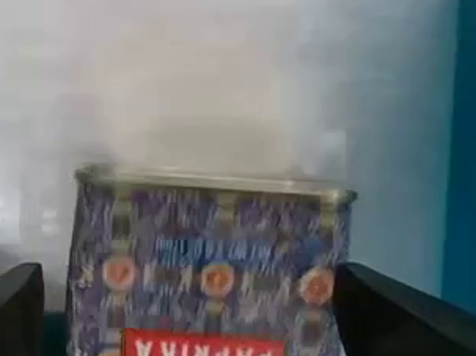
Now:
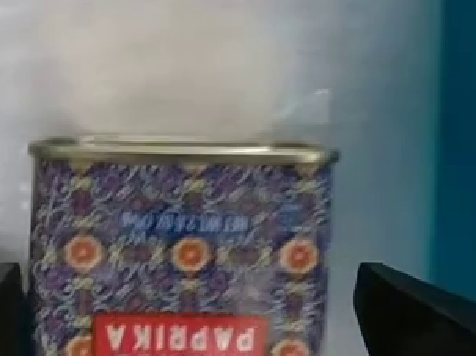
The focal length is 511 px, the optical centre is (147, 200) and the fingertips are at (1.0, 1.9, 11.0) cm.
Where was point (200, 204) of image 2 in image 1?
[228, 233]
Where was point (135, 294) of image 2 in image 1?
[164, 313]
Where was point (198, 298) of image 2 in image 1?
[222, 321]
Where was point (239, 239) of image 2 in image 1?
[262, 267]
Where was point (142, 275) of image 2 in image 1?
[171, 296]
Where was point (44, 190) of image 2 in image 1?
[87, 213]
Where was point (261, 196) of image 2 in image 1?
[285, 229]
